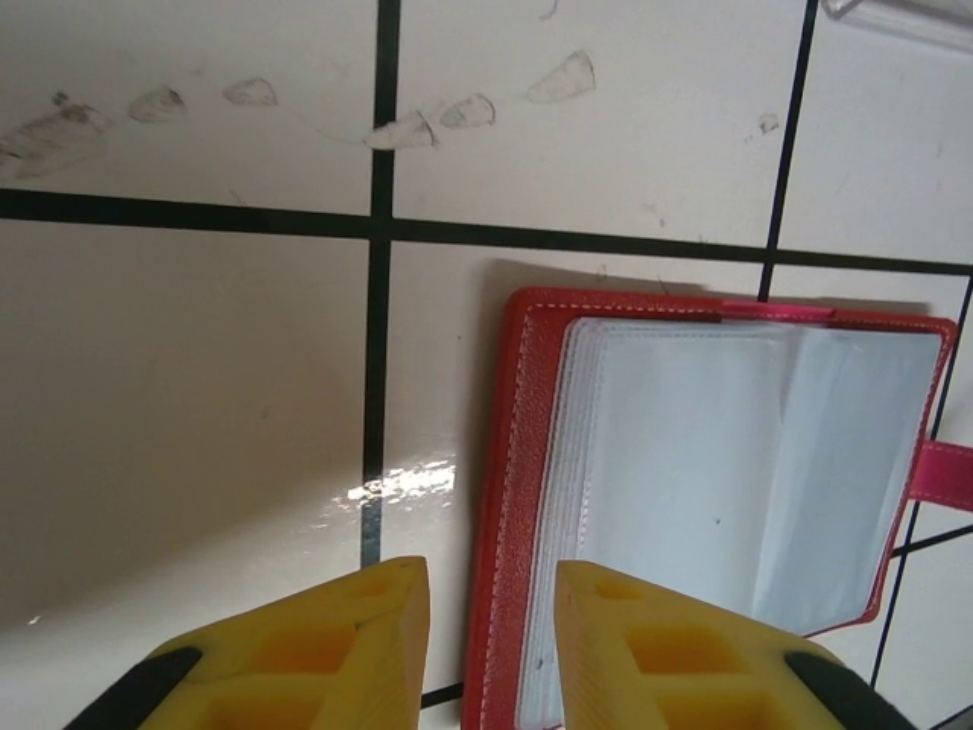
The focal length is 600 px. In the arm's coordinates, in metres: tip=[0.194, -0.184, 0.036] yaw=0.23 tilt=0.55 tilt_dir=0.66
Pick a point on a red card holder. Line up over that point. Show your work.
Red card holder: pixel (502, 502)
Going straight down, the gripper lands at: (419, 510)
Gap right in the image: about 0.016 m
Gap up in the image: about 0.000 m
Image right, in the arm's axes = (cos(yaw), sin(yaw)) = (cos(0.23), sin(0.23)) = (0.974, 0.228)
Image up, in the arm's axes = (-sin(yaw), cos(yaw)) = (-0.228, 0.974)
Move = gap right * image right + gap up * image up = 0.016 * (0.974, 0.228) + 0.000 * (-0.228, 0.974) = (0.016, 0.004) m
New position = tip + move = (0.194, -0.184) + (0.016, 0.004) = (0.210, -0.180) m
Length of the move = sqrt(0.016^2 + 0.004^2) = 0.016 m
Already lined up (within 0.02 m)? 0.016 < 0.02, so yes
